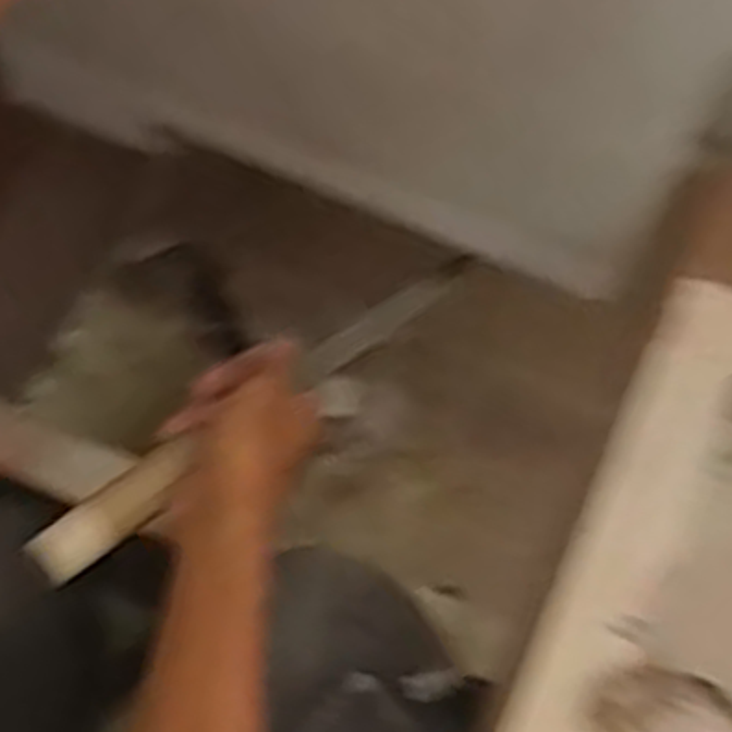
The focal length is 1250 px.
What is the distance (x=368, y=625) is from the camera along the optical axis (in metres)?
0.570

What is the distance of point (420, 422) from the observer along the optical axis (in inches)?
36.95

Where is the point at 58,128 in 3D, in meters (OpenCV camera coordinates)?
(-0.179, -0.135, 0.747)

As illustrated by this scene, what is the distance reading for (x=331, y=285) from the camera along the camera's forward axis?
3.192 ft

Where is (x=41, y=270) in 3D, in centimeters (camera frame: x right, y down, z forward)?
(-20.2, -5.8, 78.9)

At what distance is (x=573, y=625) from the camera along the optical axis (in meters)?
0.479

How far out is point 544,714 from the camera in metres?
0.465

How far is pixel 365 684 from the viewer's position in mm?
543

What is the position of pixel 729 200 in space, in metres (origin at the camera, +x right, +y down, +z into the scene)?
(0.311, -0.138, 1.126)

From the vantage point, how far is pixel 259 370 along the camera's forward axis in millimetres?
617

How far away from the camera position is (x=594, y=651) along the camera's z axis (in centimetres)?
47.6

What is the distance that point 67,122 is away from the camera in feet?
2.443
